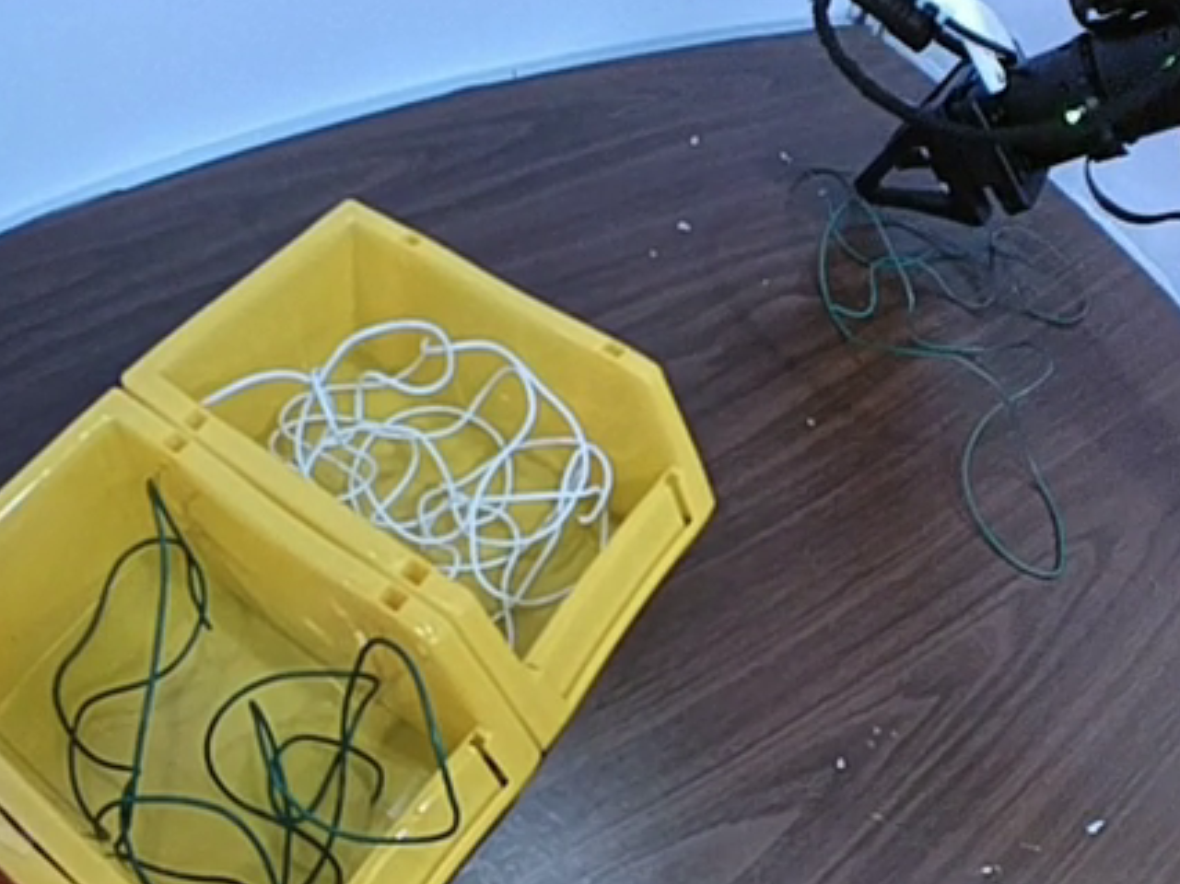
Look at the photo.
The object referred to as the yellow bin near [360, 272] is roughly 0.182 m long.
